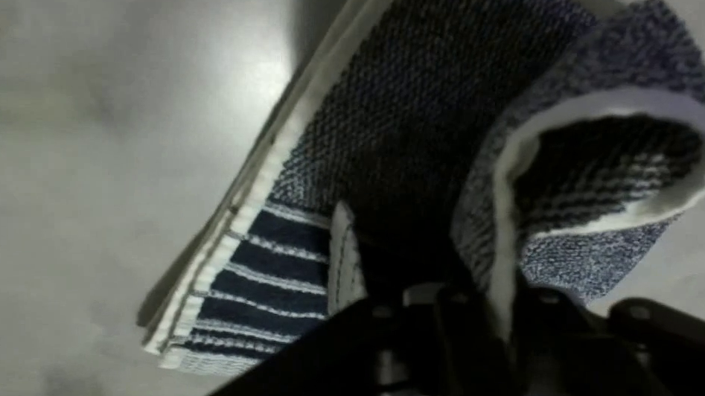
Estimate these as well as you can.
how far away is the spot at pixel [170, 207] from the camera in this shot 25.0 cm.
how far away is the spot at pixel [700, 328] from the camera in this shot 11.1 cm.
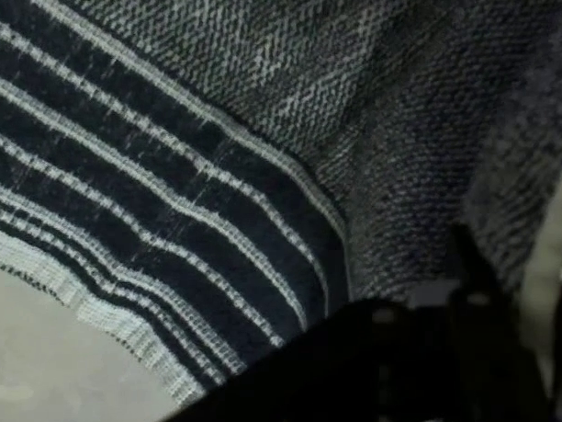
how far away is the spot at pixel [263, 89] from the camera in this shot 28.4 cm.
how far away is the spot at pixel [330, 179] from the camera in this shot 29.8 cm.
